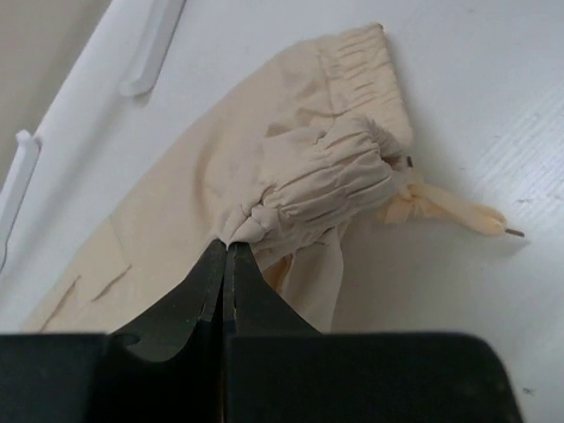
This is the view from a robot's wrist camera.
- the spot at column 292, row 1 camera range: 40.7 cm
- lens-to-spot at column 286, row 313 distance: 8.8 cm
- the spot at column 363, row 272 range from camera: 32.8 cm
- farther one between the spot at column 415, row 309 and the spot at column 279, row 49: The spot at column 279, row 49
